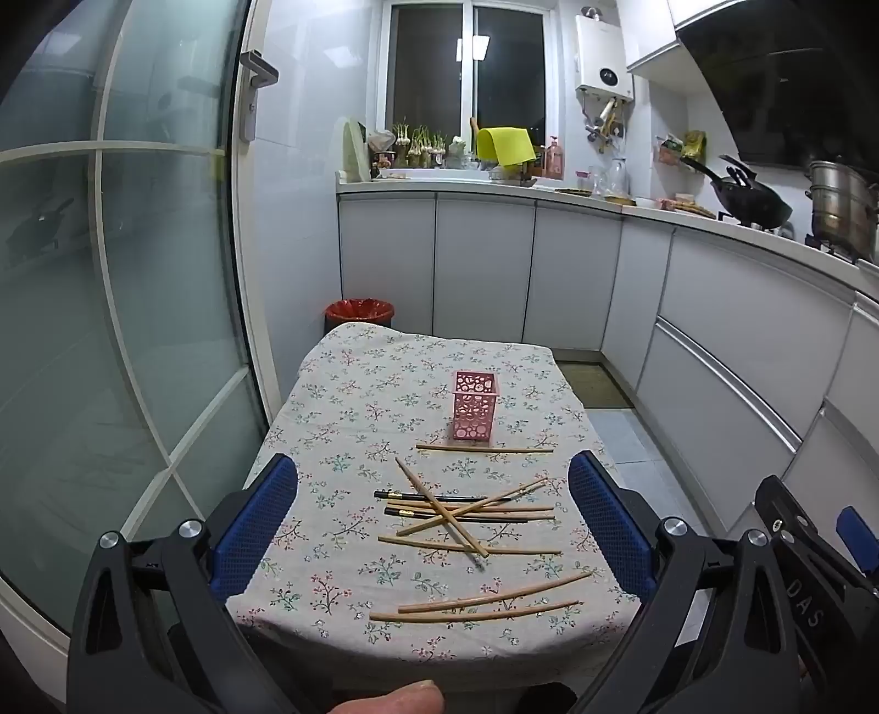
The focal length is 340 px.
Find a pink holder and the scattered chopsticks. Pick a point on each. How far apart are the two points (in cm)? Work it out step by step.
Pink holder: pixel (476, 405), depth ~ 54.4 cm
Scattered chopsticks: pixel (467, 517), depth ~ 42.9 cm
Offset in the image plane ~ 14.4 cm
Depth offset = 54.4 - 42.9 = 11.5 cm
Total distance = sqrt(offset in the image plane**2 + depth offset**2) = sqrt(14.4**2 + 11.5**2) = 18.4 cm
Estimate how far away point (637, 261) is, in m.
1.110
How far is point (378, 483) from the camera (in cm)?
48.2
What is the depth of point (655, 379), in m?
1.002
